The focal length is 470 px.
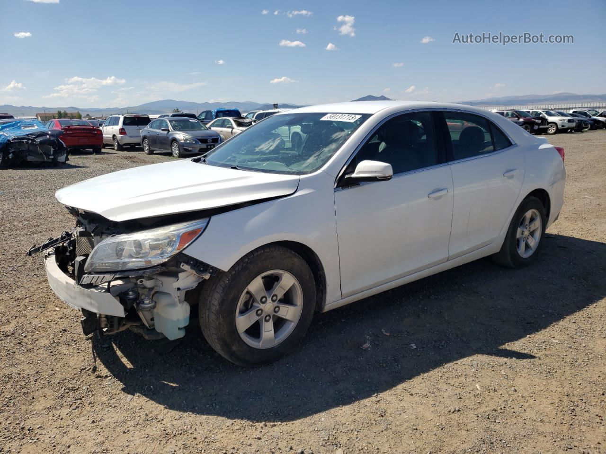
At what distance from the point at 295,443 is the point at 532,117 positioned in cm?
3474

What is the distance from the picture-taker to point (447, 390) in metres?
2.93

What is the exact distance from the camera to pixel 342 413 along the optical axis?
107 inches

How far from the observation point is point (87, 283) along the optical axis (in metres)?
2.81

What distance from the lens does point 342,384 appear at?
3004mm

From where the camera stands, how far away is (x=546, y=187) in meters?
4.84

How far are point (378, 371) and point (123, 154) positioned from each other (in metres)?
19.9

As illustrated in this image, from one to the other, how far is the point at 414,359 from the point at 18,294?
367 centimetres

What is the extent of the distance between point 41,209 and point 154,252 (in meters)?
6.70

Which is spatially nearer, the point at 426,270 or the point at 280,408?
the point at 280,408

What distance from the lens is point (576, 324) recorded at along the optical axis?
380 centimetres

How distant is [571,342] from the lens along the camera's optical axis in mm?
3512

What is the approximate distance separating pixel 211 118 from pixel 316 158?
92.5 feet

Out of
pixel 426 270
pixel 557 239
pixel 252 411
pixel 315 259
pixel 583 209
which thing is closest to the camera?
pixel 252 411

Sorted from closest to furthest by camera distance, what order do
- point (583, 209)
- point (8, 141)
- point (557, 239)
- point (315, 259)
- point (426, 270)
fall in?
point (315, 259) → point (426, 270) → point (557, 239) → point (583, 209) → point (8, 141)

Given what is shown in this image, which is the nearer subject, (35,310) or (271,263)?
(271,263)

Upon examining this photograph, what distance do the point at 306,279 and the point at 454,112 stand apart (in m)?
2.23

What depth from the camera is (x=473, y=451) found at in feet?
7.88

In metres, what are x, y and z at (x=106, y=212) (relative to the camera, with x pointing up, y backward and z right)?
(0.09, -2.87, -1.21)

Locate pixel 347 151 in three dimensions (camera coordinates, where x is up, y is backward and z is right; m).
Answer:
(0.56, -3.45, 0.33)

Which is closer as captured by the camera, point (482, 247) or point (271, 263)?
point (271, 263)

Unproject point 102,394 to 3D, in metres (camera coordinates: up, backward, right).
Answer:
(-1.06, -2.93, -1.26)

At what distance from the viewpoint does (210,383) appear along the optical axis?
3.02 metres
